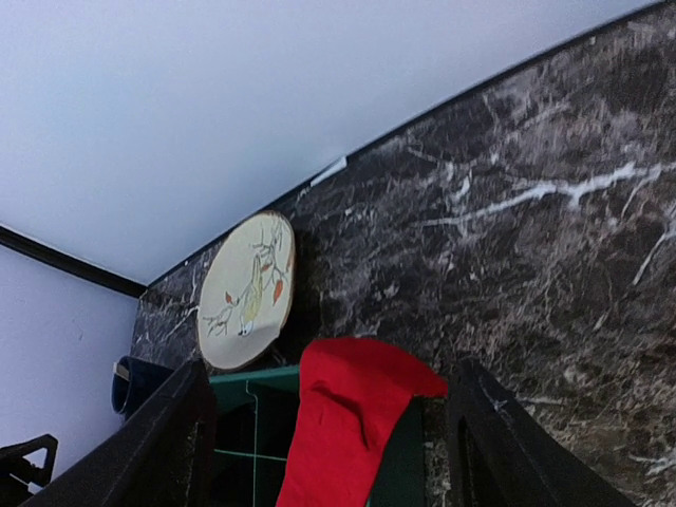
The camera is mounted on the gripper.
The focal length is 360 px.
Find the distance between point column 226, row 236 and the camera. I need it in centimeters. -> 59.6cm
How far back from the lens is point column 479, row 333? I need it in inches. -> 9.4in
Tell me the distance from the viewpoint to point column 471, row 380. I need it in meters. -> 0.068m
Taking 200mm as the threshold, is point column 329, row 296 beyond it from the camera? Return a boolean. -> true
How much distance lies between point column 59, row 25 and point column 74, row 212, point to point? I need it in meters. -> 0.375m
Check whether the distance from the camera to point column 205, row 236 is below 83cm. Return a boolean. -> true
